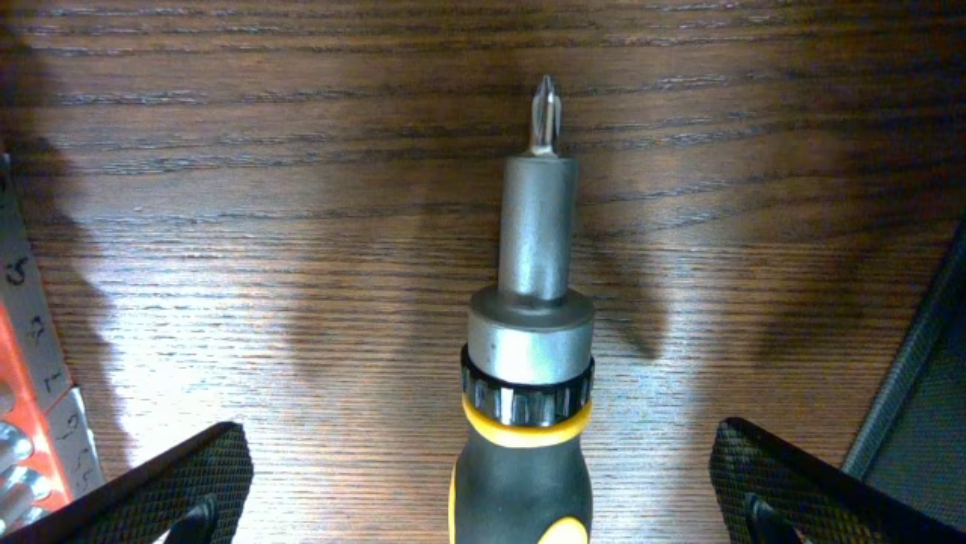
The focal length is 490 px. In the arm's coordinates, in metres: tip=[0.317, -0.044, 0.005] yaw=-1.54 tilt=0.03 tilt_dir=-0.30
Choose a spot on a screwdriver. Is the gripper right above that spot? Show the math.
Screwdriver: pixel (521, 500)
Where the gripper would land: (480, 446)
Offset right in the picture ≈ 0.007 m
Offset up in the picture ≈ -0.004 m
Picture right, in the arm's axes = (cos(yaw), sin(yaw)) = (cos(-1.54), sin(-1.54)) = (0.031, -1.000)
Picture up, in the arm's axes = (-sin(yaw), cos(yaw)) = (1.000, 0.031)
Move = offset right × picture right + offset up × picture up = 0.007 × (0.031, -1.000) + (-0.004) × (1.000, 0.031) = (-0.004, -0.007) m
Goal = tip + move = (0.317, -0.044) + (-0.004, -0.007) = (0.313, -0.051) m
Distance to move = √((-0.004)² + (-0.007)²) = 0.008 m
Lined up (within 0.02 m)? 0.008 < 0.02, so yes
